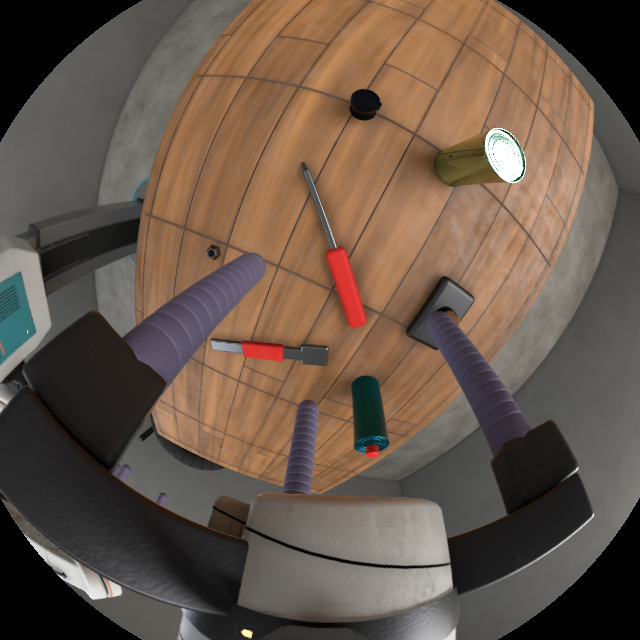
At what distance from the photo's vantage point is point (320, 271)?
1.062ft

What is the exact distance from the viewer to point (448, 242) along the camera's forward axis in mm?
283

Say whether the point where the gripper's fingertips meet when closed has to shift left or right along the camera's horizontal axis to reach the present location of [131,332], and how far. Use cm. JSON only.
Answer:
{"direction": "left", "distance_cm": 5.3}

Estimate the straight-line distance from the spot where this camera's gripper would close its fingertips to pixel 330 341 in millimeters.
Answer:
242

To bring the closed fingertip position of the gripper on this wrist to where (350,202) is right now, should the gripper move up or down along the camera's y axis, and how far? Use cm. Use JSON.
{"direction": "up", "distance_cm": 17.3}

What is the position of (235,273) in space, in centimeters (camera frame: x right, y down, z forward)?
(-3.4, -1.8, 8.2)

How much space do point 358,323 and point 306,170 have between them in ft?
0.779

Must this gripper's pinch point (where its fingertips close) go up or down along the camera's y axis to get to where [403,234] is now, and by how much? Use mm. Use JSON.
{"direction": "up", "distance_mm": 135}

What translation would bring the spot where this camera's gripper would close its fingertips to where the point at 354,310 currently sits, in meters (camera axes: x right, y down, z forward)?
(0.043, -0.026, 0.190)

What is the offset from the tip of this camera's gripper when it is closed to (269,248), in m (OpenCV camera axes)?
(-0.085, -0.118, 0.171)

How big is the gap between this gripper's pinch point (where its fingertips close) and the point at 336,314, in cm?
21.7

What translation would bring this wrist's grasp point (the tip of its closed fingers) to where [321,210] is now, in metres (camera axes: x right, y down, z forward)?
(-0.007, -0.158, 0.132)

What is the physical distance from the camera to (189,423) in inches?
22.81

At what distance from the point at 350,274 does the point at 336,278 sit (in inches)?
0.82

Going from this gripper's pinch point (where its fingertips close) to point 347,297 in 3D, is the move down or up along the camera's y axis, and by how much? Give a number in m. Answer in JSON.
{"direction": "up", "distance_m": 0.044}

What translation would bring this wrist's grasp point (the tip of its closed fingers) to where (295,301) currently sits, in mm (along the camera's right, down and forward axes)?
(-49, -41, 210)

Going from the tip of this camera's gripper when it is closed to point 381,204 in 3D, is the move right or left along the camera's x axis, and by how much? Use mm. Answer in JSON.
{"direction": "right", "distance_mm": 76}

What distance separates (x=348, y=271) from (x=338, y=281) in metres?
0.021

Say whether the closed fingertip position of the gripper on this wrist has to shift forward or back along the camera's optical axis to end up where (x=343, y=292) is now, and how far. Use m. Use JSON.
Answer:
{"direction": "forward", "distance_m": 0.178}

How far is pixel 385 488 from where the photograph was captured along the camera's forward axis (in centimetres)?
223.7
